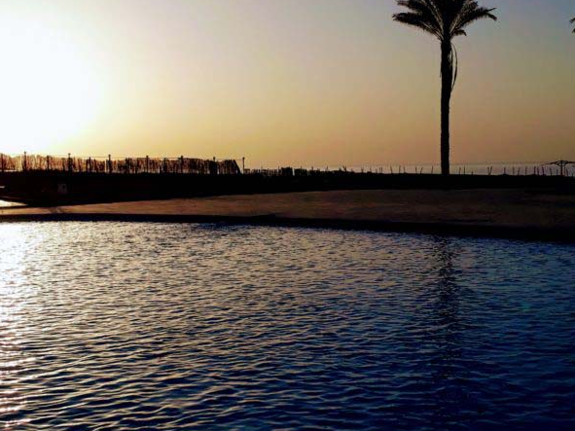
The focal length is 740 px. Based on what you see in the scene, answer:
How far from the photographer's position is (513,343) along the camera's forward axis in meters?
9.07

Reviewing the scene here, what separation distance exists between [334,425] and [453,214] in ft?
65.9

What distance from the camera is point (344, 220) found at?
2304 cm

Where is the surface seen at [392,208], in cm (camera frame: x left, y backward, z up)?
(-408, -2878, 27)

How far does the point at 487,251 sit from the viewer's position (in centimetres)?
1743

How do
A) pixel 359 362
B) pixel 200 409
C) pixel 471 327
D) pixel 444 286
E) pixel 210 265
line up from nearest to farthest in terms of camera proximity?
pixel 200 409 < pixel 359 362 < pixel 471 327 < pixel 444 286 < pixel 210 265

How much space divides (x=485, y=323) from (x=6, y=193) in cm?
3123

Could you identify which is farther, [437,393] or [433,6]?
[433,6]

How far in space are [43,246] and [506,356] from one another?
45.1 ft

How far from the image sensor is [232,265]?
615 inches

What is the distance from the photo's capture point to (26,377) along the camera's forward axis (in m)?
7.65

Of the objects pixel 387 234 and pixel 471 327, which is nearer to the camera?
pixel 471 327

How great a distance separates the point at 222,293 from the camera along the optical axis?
12446 mm

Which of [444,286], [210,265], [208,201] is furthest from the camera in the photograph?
[208,201]

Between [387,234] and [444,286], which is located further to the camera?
[387,234]

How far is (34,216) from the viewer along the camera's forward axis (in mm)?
25818

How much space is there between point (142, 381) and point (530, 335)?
4.98 meters

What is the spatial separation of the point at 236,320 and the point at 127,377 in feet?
9.45

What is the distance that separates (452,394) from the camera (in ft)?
23.5

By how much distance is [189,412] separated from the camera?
6638 millimetres

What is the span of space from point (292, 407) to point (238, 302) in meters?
5.02

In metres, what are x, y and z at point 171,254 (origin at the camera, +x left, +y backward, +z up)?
(2.73, -17.24, -0.91)

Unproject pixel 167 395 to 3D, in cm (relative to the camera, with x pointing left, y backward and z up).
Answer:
(115, -709, -173)
